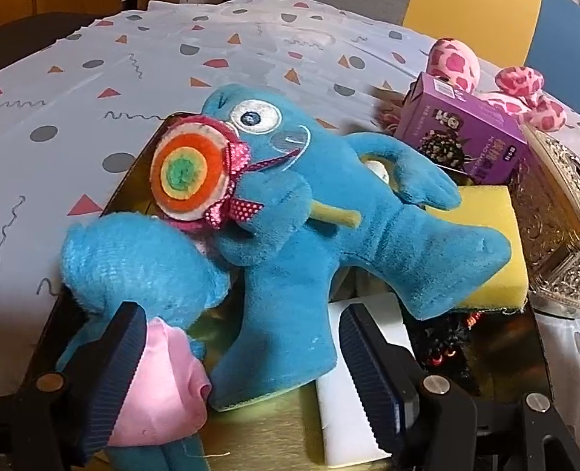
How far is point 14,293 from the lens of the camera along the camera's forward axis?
0.196 metres

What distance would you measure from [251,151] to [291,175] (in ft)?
0.092

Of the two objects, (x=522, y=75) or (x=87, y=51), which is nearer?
(x=522, y=75)

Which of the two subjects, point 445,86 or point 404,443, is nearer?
point 404,443

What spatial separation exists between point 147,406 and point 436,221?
0.167 meters

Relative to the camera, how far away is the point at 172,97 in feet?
1.309

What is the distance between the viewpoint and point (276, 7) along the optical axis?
715 mm

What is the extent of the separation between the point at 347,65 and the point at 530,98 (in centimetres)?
29.9

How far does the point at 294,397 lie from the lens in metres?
0.198

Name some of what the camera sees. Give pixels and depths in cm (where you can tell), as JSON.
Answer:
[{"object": "table", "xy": [21, 103], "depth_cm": 34.1}, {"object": "yellow sponge", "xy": [486, 205], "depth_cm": 24.0}, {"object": "gold tray", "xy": [275, 453], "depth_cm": 17.6}, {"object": "ornate gold box", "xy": [572, 224]}, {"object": "pink spotted plush", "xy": [516, 85], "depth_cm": 39.6}, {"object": "pink skirt", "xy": [162, 391], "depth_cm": 15.0}]

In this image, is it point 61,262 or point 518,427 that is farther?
point 61,262

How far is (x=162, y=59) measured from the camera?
461 millimetres

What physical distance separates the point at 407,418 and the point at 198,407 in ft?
0.398

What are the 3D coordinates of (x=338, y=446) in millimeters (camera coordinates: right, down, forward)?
(27, 107, 167)

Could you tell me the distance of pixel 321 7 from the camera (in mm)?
816

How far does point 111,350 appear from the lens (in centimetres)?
8.4

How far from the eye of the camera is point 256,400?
6.53 inches

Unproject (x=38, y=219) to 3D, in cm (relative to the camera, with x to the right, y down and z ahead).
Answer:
(-19.2, -1.0, 23.9)
